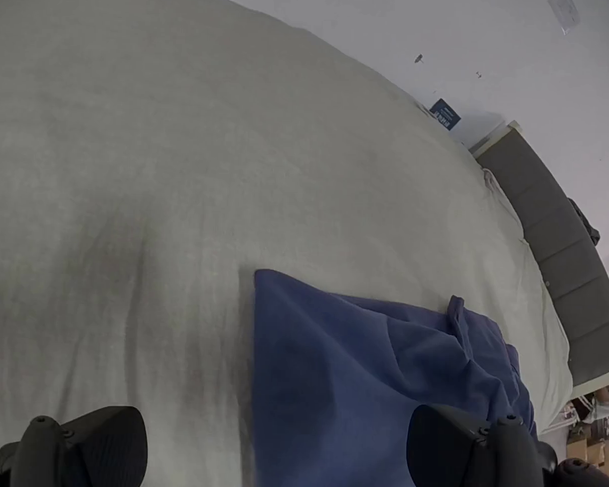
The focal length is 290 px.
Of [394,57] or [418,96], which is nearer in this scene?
[394,57]

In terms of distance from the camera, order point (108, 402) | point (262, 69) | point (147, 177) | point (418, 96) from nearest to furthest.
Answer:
point (108, 402), point (147, 177), point (262, 69), point (418, 96)

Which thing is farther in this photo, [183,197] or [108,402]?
[183,197]

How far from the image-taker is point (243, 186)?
0.213 m

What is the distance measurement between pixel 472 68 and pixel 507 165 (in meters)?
0.463

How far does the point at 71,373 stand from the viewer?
0.291 feet

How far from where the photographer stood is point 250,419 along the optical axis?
0.130 m

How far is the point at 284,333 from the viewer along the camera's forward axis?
0.532ft

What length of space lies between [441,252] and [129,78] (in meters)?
0.428

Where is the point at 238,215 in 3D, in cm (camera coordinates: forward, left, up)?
(19.6, 4.6, 2.0)

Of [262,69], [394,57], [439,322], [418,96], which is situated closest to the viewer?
[439,322]

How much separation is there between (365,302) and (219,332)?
12.4 centimetres

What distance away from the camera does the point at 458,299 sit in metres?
0.290

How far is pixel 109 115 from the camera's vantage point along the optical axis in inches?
6.72

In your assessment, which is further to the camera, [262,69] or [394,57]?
[394,57]

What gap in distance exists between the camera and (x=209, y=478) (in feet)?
0.328

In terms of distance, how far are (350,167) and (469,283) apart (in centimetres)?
26.3

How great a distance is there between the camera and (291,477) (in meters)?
0.118

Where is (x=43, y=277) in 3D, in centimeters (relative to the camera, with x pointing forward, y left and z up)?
(9.9, 12.7, -1.3)

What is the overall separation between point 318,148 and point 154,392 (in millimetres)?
286

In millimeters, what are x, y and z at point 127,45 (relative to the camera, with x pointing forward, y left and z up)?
(228, 187, 229)

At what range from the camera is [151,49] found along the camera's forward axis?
0.247 metres

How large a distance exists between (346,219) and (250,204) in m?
0.102
